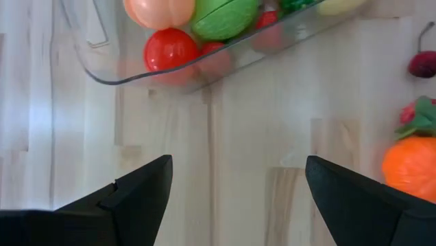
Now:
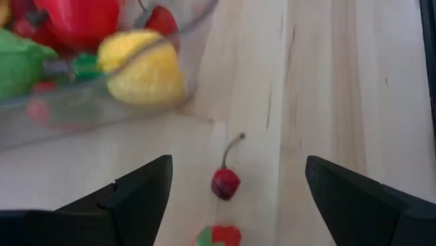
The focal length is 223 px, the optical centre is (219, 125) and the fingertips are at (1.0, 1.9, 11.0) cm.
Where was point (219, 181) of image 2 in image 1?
[424, 62]
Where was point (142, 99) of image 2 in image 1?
[340, 7]
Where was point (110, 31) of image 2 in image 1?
out of view
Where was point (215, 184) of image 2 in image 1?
[419, 65]
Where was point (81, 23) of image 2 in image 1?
out of view
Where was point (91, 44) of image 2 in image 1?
out of view
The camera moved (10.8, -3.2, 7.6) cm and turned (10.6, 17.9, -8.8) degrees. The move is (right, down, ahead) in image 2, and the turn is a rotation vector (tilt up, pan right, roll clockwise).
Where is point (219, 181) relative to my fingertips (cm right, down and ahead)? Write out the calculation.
Same point in image 1: (424, 62)
Lens distortion: small
With the camera's turn undone = (424, 62) rotated by (-10.6, -17.9, 8.8) degrees = (322, 133)
Shift in x = 322 - 219 = 103 px
Pixels from centre = 322 - 219 = 103 px
Depth = (focal length * move right - pixels from centre * move ahead) / shift = (223 * 10.8 - 103 * 7.6) / 103 = (2408.4 - 782.8) / 103 = 1625.6 / 103 = 15.8 cm
Right of the camera = (x - centre x) * depth / focal length = (219 - 219) * 15.8 / 223 = 0.0 cm
Down from the camera = (y - centre y) * depth / focal length = (181 - 125) * 15.8 / 223 = 4.0 cm
Offset = (right, down, depth) - fingertips = (0.0, 4.0, 15.8) - (1.0, 1.9, 11.0) = (-1.0, 2.1, 4.8) cm
Between the fingers? no
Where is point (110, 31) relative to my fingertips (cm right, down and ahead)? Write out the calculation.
Same point in image 1: out of view, so can't triangulate
Depth by eye: about 15.4 cm
Right of the camera: about -7.7 cm
Down from the camera: about -6.6 cm
Offset = (right, down, depth) - fingertips = (-7.7, -6.6, 15.4) - (1.0, 1.9, 11.0) = (-8.7, -8.5, 4.4) cm
Between the fingers? no
